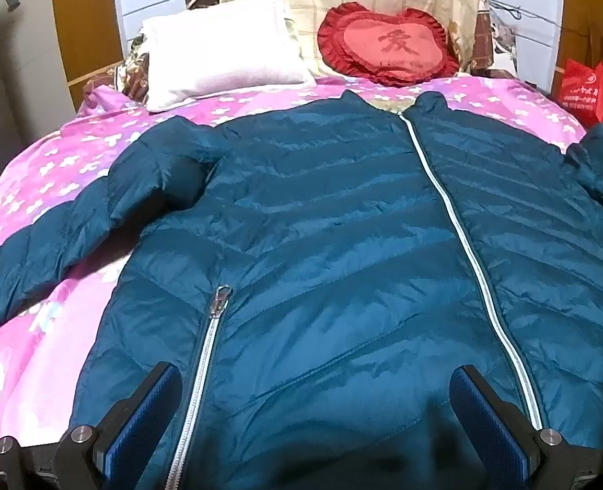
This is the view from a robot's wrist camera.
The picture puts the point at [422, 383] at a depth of 13.8 cm.
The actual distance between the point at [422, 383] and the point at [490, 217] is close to 17.9 cm.
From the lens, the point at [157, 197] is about 24.8 cm away.
